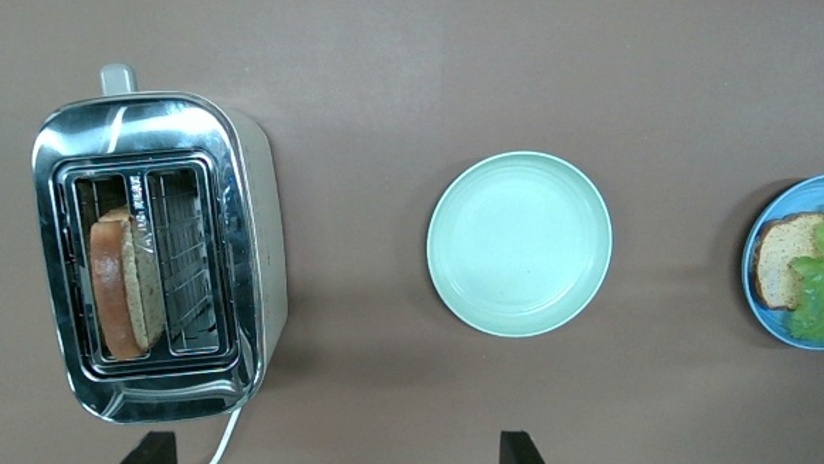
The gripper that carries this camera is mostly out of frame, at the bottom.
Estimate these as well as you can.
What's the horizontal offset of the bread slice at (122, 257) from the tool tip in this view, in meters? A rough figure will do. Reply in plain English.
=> Roughly 0.16 m to the left for the bread slice at (122, 257).
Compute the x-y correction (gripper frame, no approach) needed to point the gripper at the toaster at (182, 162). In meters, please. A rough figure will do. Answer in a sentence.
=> Go 0.13 m to the left and 0.09 m up.
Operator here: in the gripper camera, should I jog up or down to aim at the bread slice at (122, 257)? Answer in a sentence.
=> Head up to aim at the bread slice at (122, 257).
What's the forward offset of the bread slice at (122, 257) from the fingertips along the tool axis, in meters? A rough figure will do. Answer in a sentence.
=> It's 0.21 m.
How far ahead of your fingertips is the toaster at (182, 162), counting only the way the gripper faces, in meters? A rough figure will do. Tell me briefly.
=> Roughly 0.24 m.
